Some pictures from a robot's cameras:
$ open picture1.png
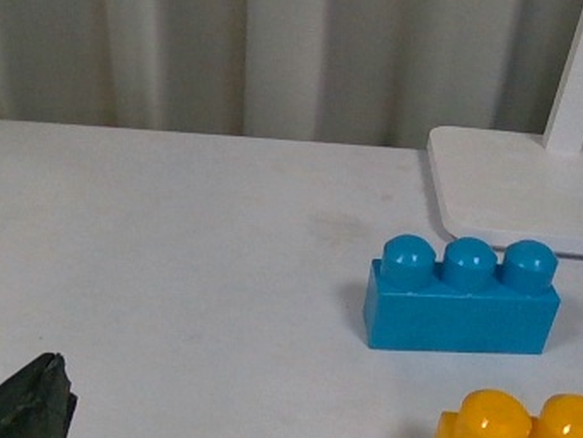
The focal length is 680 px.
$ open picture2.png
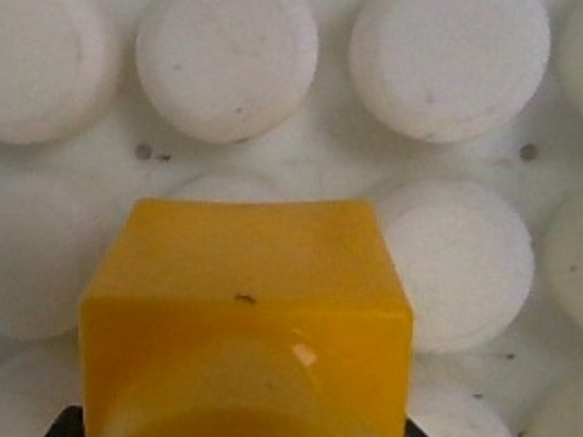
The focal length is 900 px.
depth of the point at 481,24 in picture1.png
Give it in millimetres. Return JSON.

{"result_mm": 586}

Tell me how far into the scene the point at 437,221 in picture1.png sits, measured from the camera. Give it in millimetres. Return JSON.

{"result_mm": 487}

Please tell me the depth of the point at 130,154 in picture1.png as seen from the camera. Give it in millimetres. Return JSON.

{"result_mm": 547}

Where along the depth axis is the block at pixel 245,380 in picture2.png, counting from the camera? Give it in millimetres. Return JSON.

{"result_mm": 75}

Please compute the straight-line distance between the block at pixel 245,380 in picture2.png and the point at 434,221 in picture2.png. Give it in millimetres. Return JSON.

{"result_mm": 66}

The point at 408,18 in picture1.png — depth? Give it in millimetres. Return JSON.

{"result_mm": 623}

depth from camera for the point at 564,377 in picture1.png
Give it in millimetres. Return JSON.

{"result_mm": 355}

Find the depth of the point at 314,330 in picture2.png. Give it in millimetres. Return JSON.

{"result_mm": 83}

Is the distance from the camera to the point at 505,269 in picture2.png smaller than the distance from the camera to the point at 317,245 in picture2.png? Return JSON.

{"result": false}

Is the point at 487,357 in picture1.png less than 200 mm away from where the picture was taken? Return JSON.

{"result": false}

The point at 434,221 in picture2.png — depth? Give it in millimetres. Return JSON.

{"result_mm": 135}

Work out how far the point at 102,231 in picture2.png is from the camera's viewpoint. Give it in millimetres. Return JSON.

{"result_mm": 136}

